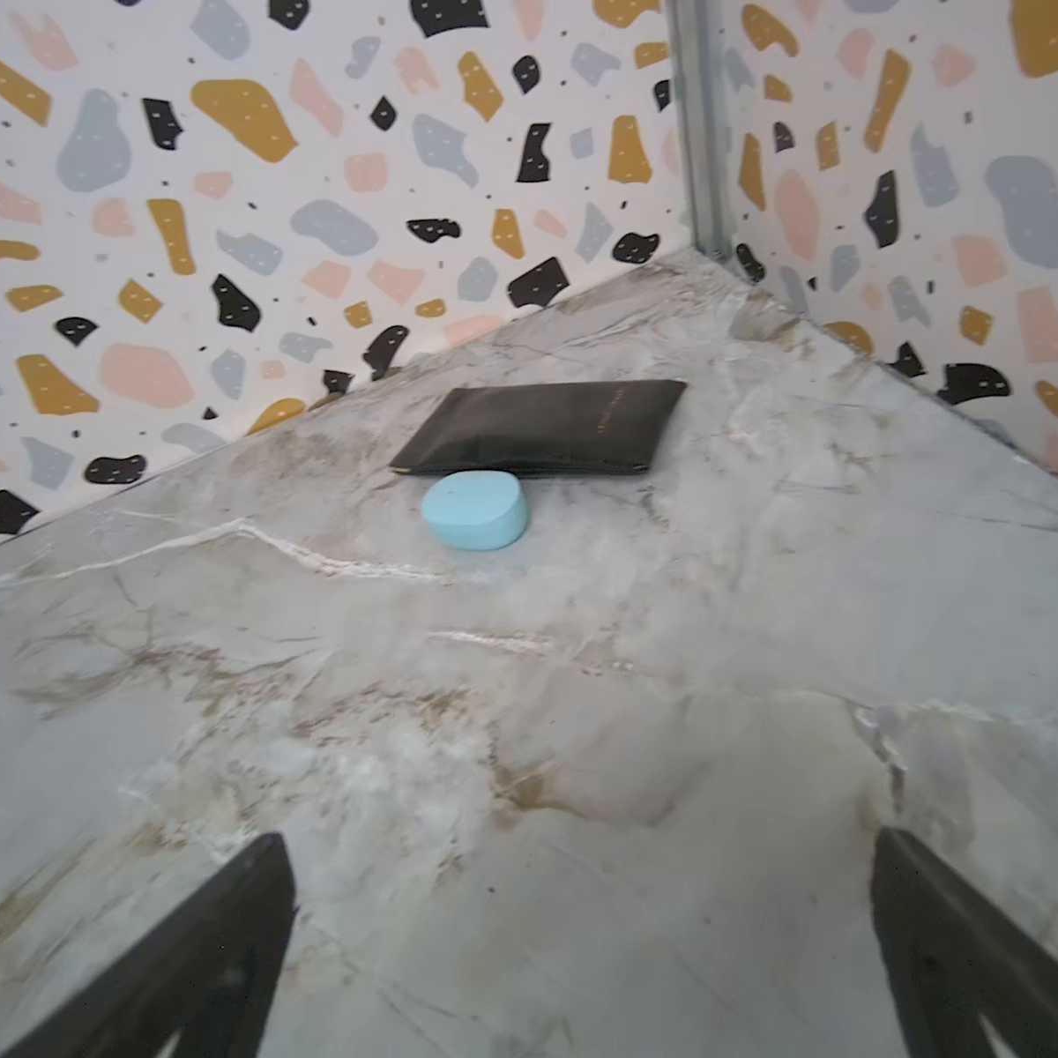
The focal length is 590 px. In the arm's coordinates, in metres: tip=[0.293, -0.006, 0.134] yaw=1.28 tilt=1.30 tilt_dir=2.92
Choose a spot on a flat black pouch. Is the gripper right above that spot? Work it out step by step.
Flat black pouch: pixel (547, 425)
Where the gripper would land: (689, 1029)
Gap right in the picture ≈ -0.049 m
Gap up in the picture ≈ 0.262 m
Picture right, in the arm's axes = (cos(yaw), sin(yaw)) = (cos(1.28), sin(1.28)) = (0.287, 0.958)
Picture up, in the arm's axes = (-sin(yaw), cos(yaw)) = (-0.958, 0.287)
Move = gap right × picture right + gap up × picture up = -0.049 × (0.287, 0.958) + 0.262 × (-0.958, 0.287) = (-0.265, 0.028) m
Target = tip + move = (0.293, -0.006) + (-0.265, 0.028) = (0.028, 0.022) m
Length of the move = √((-0.265)² + 0.028²) = 0.266 m
Lined up (within 0.02 m)? 0.266 ≥ 0.02, so no
